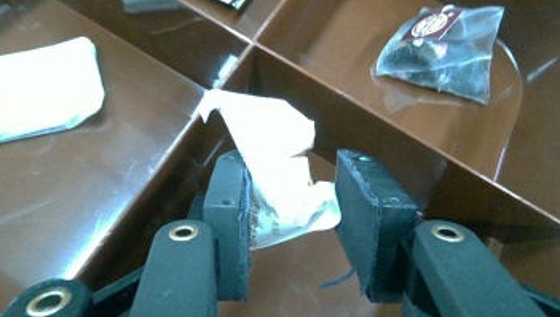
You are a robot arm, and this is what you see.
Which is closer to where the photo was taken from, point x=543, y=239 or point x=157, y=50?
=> Point x=543, y=239
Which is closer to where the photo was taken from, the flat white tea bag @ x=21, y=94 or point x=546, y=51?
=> The flat white tea bag @ x=21, y=94
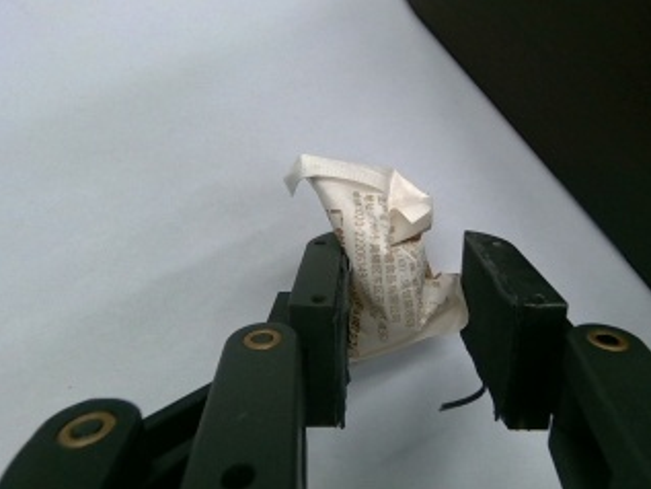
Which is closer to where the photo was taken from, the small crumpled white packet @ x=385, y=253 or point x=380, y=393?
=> The small crumpled white packet @ x=385, y=253
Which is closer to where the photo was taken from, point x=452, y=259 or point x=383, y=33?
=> Point x=452, y=259
